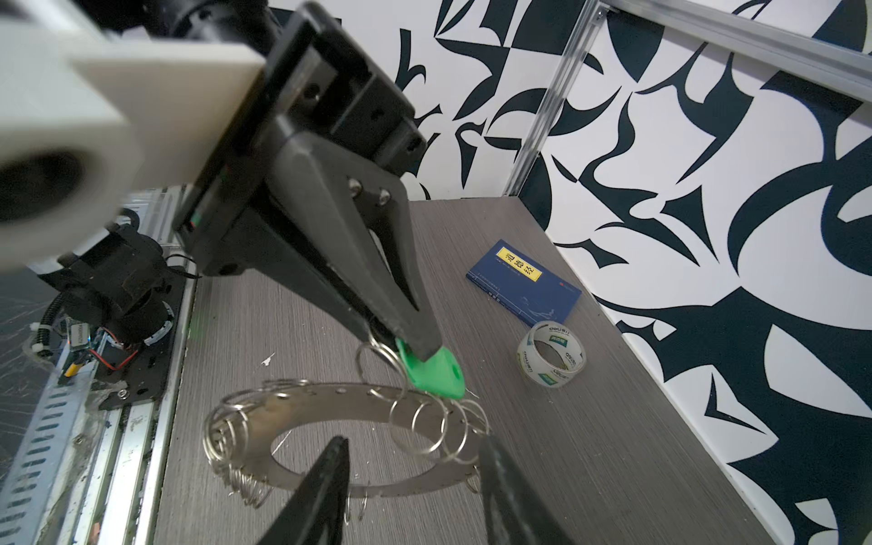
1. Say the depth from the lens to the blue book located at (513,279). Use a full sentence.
Measured from the camera, the blue book located at (513,279) is 59cm away.
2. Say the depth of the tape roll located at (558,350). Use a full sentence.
Measured from the camera, the tape roll located at (558,350) is 52cm away.
